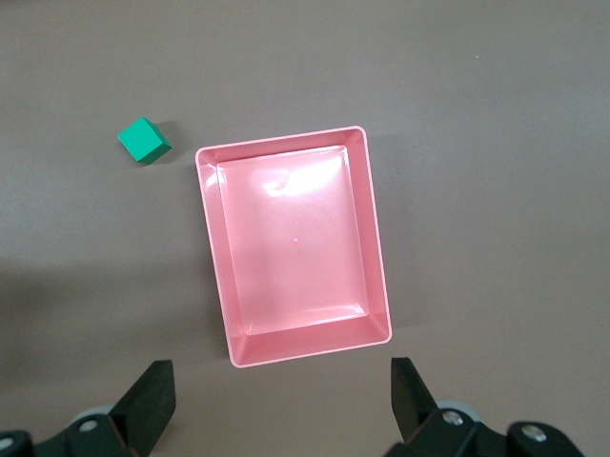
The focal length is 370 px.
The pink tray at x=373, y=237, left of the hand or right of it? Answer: For the pink tray at x=373, y=237, it's right.
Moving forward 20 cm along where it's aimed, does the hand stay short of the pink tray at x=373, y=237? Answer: Yes
